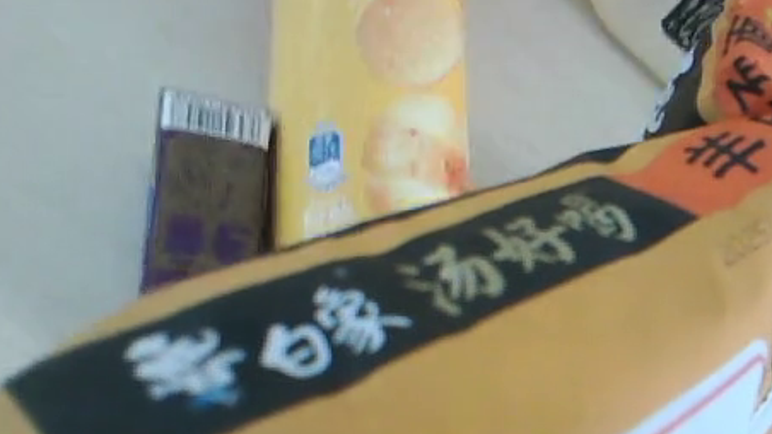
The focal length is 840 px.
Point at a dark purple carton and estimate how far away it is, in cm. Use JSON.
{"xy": [209, 185], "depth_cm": 23.6}
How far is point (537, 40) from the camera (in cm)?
36.9
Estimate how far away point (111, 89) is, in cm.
29.1
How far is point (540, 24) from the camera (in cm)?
37.2
